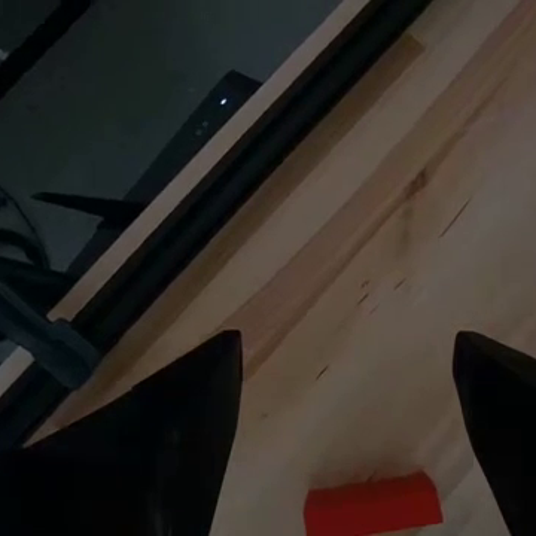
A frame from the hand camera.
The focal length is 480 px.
Input: At what distance from the camera does the red block appear in cm?
Output: The depth is 21.5 cm.
Input: Tell me how to nudge the arm so it's aiming right at the red block. (Unit: cm)
Output: 2.4 cm right and 11.6 cm down in the end effector's frame.
